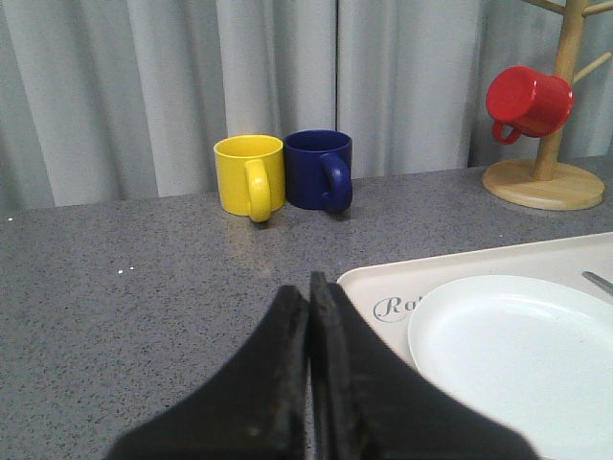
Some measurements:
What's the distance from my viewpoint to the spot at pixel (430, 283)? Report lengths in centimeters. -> Roughly 45 centimeters.
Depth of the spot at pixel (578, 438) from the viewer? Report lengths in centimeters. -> I'd estimate 30 centimeters.
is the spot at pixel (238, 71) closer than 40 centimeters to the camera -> no
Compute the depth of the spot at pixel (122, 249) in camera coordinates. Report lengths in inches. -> Roughly 21 inches.
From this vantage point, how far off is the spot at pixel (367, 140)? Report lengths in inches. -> 27 inches.
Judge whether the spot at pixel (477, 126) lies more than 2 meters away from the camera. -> no
